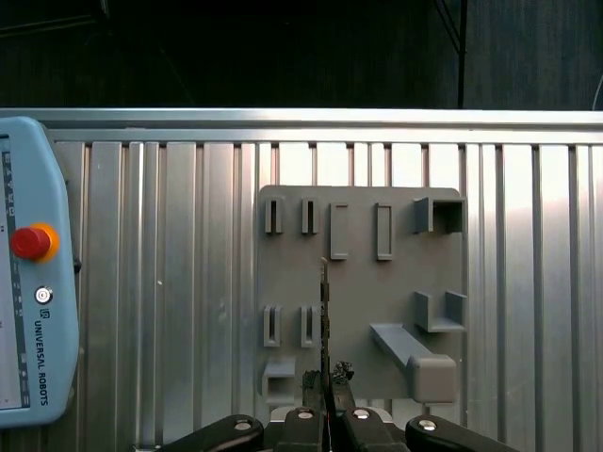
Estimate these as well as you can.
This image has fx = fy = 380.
What's the depth to the surface at (574, 322) in centimetres? Around 38.8 cm
Tell me how far into the scene the surface at (571, 282) sits, measured from the camera. Use centimetres. Around 39.0 cm
distance camera the holder plate at pixel (363, 282)
Use centimetres. Around 38.2 cm
Next: the surface at (428, 358) or the light-blue teach pendant at pixel (33, 282), which is closer to the camera? The surface at (428, 358)
Let me know the depth of the surface at (270, 103). Use centimetres. Around 120.3 cm
If I'm looking through this camera, how far away is the surface at (190, 405) in centimetres? Around 38.4 cm
